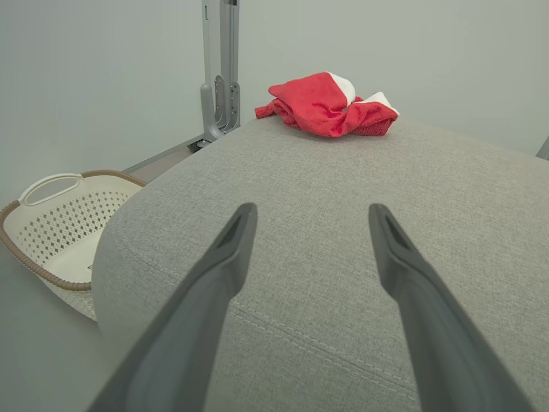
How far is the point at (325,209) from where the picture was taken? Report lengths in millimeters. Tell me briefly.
About 266 mm.
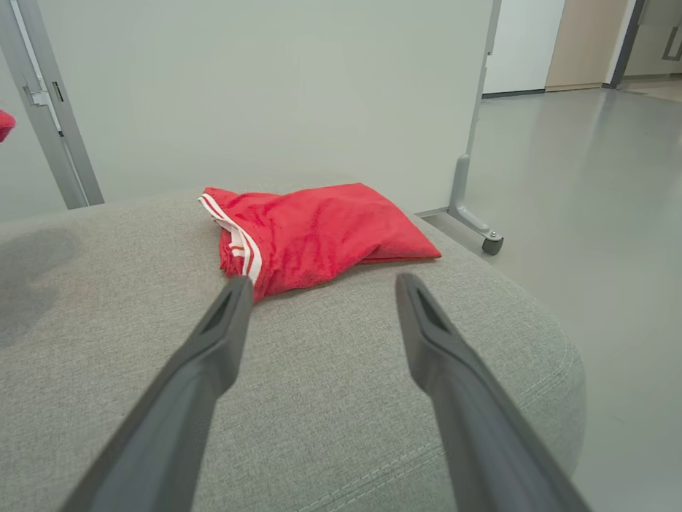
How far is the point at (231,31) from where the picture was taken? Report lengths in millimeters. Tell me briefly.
About 650 mm.
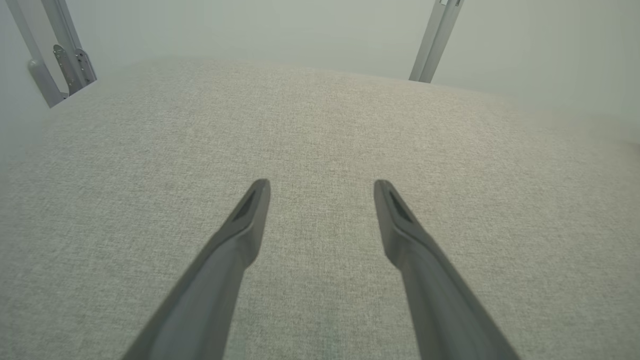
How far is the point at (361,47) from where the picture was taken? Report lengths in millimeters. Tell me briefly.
About 676 mm.
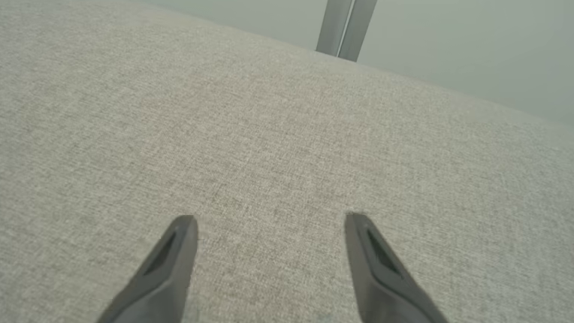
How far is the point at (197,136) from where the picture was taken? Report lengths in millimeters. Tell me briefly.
About 190 mm.
